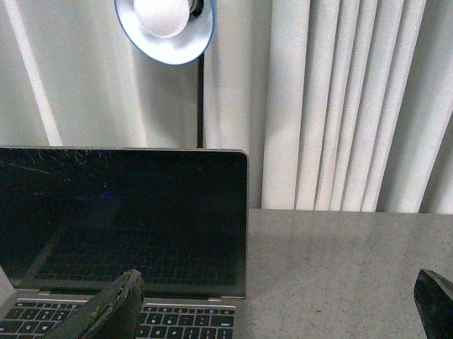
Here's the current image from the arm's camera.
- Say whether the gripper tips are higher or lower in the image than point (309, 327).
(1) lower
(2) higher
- (2) higher
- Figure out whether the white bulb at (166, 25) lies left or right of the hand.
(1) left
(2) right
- (1) left
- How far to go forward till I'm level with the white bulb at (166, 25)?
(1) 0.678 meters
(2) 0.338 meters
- (2) 0.338 meters
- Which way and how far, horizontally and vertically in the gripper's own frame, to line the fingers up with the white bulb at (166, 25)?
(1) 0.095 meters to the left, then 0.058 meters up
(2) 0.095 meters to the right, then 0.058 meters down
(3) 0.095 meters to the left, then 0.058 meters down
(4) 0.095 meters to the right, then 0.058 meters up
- (1) 0.095 meters to the left, then 0.058 meters up
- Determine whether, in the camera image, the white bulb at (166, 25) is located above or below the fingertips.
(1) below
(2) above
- (2) above
